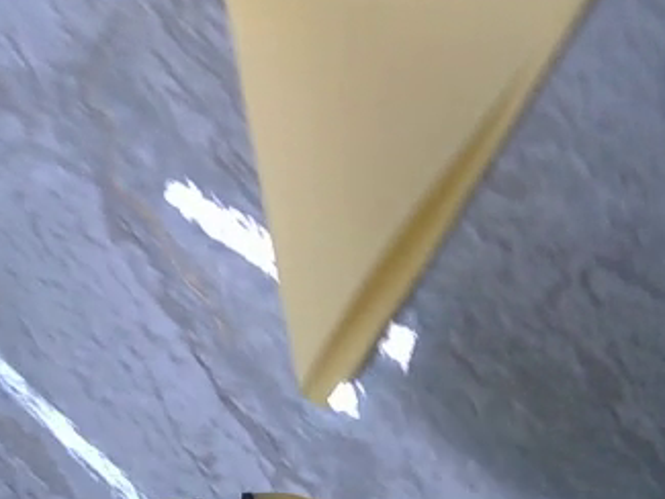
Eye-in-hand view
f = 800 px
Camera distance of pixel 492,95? Around 4.2 in
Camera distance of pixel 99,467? Around 6.0 in
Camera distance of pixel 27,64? Around 5.6 in
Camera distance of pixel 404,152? Around 4.5 in
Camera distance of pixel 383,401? Around 4.8 in
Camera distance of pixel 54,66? Around 5.5 in
